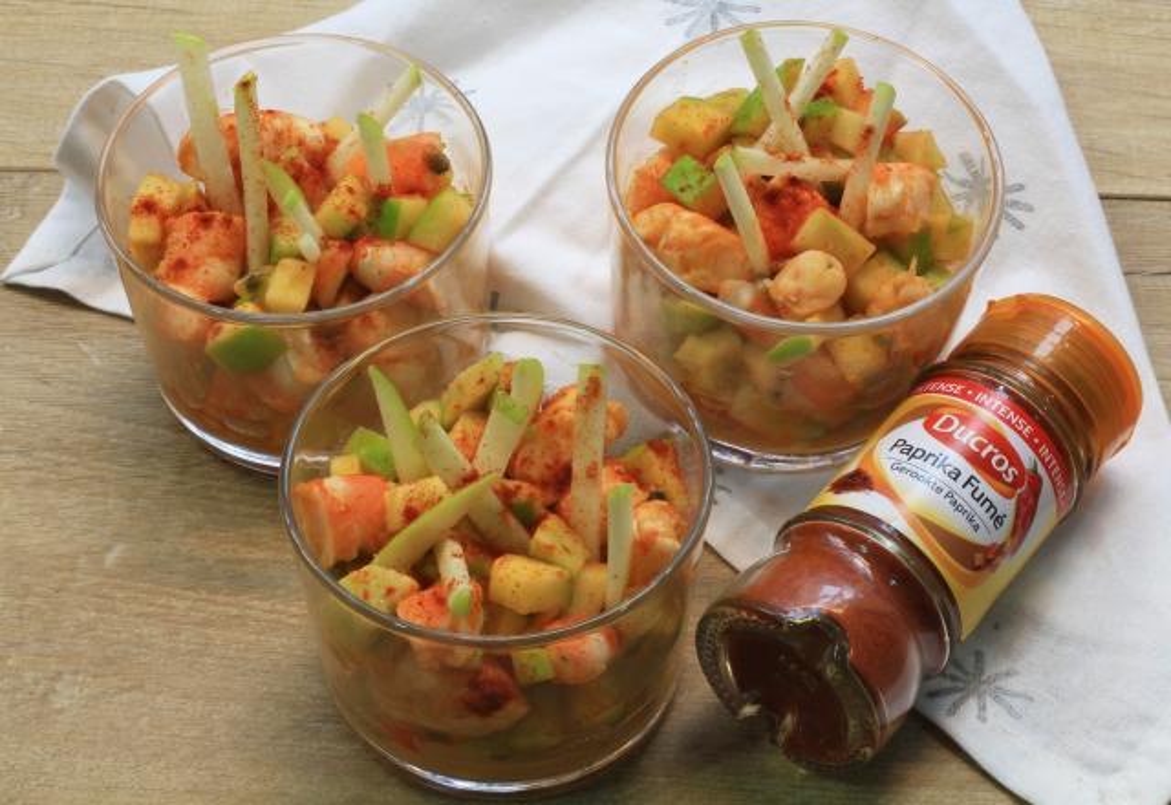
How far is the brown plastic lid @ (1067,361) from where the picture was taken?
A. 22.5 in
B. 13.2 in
A
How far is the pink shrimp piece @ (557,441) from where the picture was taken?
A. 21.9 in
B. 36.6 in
A
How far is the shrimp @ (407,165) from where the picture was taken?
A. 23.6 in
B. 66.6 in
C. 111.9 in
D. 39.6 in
A
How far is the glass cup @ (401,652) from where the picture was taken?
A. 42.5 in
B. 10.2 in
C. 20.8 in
C
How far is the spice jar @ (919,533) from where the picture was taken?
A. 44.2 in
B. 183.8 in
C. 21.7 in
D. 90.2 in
C
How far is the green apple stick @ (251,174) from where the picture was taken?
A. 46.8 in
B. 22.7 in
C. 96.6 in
B
